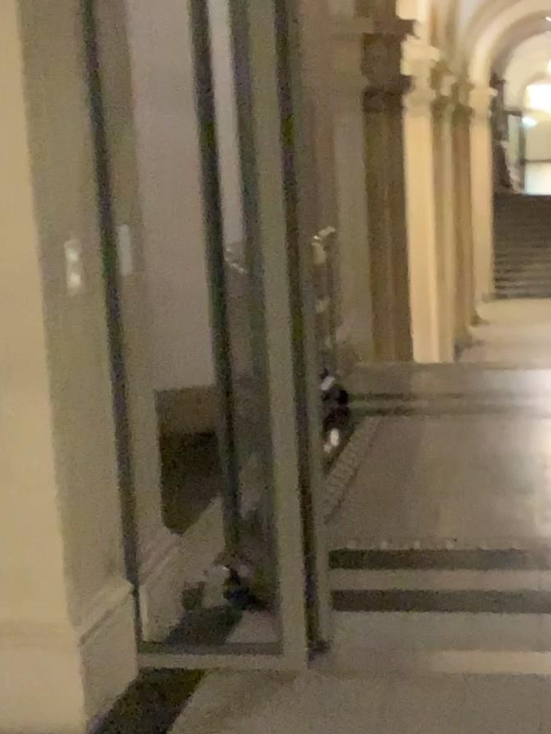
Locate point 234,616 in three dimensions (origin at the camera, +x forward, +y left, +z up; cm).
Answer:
(403, 12, -76)

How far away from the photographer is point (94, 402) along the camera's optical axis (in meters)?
3.54

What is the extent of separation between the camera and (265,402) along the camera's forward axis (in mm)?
3613

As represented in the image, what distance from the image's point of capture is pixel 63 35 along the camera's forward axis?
3396mm

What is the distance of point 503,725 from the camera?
10.5ft

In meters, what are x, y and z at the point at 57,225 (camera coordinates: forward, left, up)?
(3.37, 0.55, 0.36)

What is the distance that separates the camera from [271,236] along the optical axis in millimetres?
3497

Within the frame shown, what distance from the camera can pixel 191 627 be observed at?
13.1 feet

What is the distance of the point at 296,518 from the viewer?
3.63 m

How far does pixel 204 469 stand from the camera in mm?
4860

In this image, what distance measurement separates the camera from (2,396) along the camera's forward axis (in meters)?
3.27
